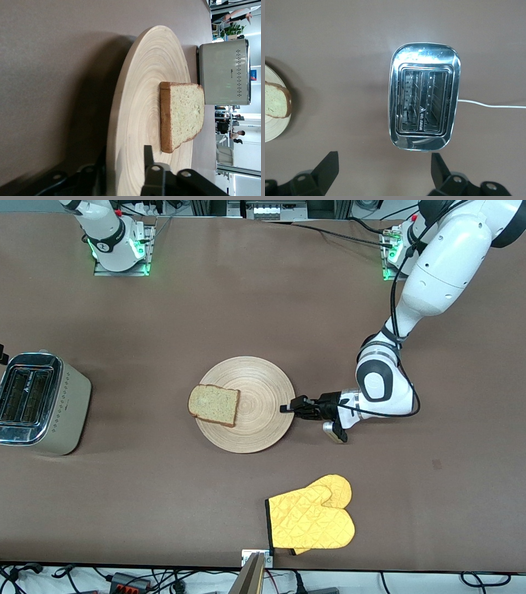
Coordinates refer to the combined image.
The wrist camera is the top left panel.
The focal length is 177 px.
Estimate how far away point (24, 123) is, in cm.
11.7
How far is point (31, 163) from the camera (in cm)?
12.0
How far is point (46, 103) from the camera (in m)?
0.13
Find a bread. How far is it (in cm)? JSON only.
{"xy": [181, 114], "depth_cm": 28.5}
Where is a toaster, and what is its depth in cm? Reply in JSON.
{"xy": [224, 73], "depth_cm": 63.9}
